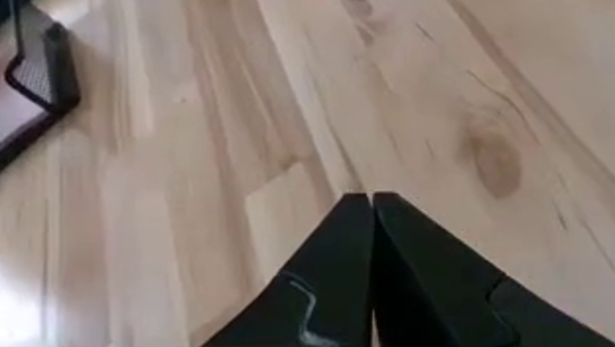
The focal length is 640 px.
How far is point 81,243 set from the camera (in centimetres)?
35.8

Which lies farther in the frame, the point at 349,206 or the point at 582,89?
the point at 582,89

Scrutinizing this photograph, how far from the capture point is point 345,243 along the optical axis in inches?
3.31

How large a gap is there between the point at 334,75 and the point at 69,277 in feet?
0.58

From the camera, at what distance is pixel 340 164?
0.28 metres

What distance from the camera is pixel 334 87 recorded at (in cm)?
30.7

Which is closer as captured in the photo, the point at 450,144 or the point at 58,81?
the point at 450,144

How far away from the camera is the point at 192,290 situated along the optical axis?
296 millimetres

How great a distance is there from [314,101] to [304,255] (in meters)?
0.23

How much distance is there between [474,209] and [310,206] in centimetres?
7.4

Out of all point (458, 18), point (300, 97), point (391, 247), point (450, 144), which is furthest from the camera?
point (300, 97)

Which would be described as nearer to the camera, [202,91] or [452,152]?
[452,152]

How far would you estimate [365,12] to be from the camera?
0.32m

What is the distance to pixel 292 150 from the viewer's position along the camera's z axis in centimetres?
30.2

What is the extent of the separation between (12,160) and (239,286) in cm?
24.4

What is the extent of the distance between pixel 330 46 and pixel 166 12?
0.15 meters

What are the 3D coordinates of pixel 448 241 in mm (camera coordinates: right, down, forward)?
(19, 9, 86)

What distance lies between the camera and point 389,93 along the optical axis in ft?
0.94

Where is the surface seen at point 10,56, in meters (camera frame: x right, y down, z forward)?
(-0.228, -0.091, 0.489)

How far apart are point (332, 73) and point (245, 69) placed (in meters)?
0.06

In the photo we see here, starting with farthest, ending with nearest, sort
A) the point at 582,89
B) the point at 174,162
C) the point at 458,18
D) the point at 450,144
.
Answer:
1. the point at 174,162
2. the point at 458,18
3. the point at 450,144
4. the point at 582,89

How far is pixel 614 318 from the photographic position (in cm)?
19.5

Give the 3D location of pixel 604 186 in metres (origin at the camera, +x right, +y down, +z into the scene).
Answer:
(0.101, 0.004, 0.214)
